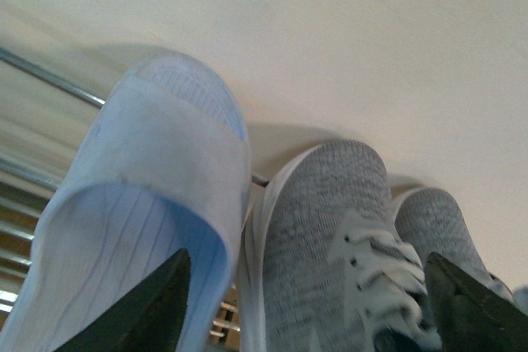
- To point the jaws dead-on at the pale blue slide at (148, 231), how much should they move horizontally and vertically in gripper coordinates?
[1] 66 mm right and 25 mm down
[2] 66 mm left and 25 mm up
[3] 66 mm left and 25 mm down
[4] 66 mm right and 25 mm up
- 3
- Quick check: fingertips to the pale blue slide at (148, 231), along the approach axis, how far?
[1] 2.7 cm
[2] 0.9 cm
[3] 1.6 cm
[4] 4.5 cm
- 4
